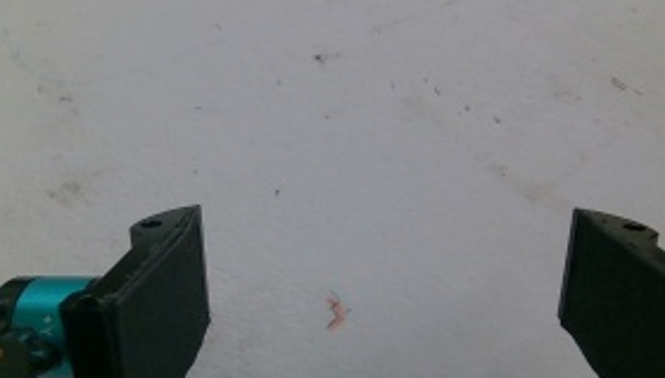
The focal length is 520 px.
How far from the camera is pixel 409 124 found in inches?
8.70

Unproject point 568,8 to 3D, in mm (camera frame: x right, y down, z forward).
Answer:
(139, -106, 305)

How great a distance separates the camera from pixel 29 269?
6.24 inches

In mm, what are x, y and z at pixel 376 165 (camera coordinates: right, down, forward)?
(17, -9, 202)

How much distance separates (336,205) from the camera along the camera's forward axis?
0.186 metres

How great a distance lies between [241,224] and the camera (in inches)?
6.97

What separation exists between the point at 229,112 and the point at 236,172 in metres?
0.036

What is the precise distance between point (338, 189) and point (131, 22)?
0.153m

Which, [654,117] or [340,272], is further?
[654,117]

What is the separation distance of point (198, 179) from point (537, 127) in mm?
146

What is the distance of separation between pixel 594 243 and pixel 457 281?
3.07 inches

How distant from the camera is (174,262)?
0.084 metres

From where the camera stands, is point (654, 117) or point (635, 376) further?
point (654, 117)

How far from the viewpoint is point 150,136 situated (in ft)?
0.675

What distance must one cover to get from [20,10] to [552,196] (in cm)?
27.1

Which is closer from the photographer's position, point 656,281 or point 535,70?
point 656,281

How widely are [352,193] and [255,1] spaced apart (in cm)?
15.0

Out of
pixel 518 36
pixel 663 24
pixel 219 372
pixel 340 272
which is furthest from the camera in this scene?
pixel 663 24

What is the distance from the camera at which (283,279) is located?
162 mm

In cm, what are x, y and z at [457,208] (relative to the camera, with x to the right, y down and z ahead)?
(4.6, 0.7, 18.9)

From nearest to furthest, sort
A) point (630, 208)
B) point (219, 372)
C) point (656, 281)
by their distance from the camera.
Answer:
point (656, 281) → point (219, 372) → point (630, 208)

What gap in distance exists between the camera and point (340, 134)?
0.213 meters

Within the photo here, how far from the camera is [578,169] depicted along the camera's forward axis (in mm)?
208
